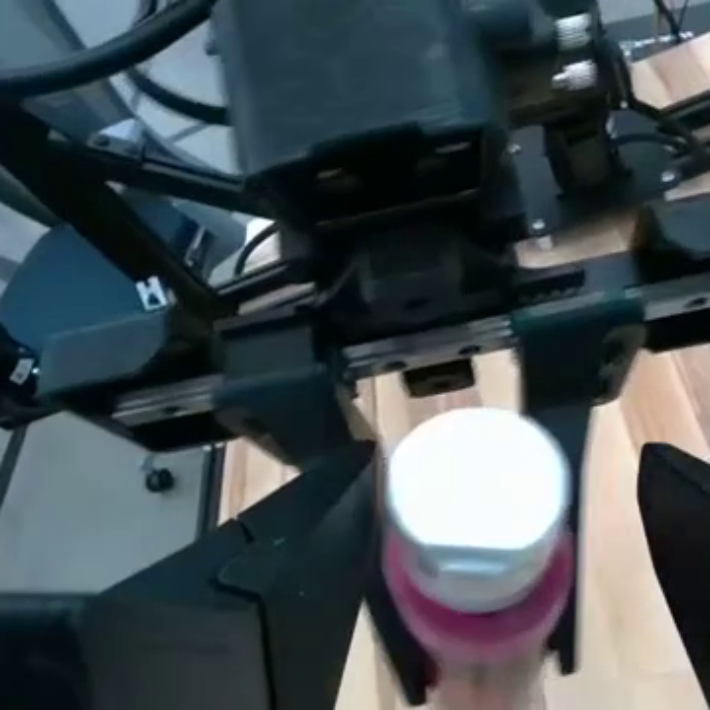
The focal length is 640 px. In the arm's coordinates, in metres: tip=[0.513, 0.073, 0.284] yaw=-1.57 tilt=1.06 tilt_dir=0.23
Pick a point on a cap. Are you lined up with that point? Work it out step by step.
Cap: pixel (476, 484)
Spot straight below the gripper: (512, 467)
Error right in the image: about -0.003 m
Error up in the image: about -0.008 m
Image right, in the arm's axes = (cos(yaw), sin(yaw)) = (cos(-1.57), sin(-1.57)) = (0.001, -1.000)
Image up, in the arm's axes = (-sin(yaw), cos(yaw)) = (1.000, 0.001)
Move = error right * image right + error up * image up = -0.003 * (0.001, -1.000) + (-0.008) * (1.000, 0.001) = (-0.008, 0.003) m
New position = tip + move = (0.513, 0.073) + (-0.008, 0.003) = (0.505, 0.076) m
Length of the move = sqrt((-0.008)^2 + 0.003^2) = 0.009 m
Lined up (within 0.02 m)? 0.009 < 0.02, so yes
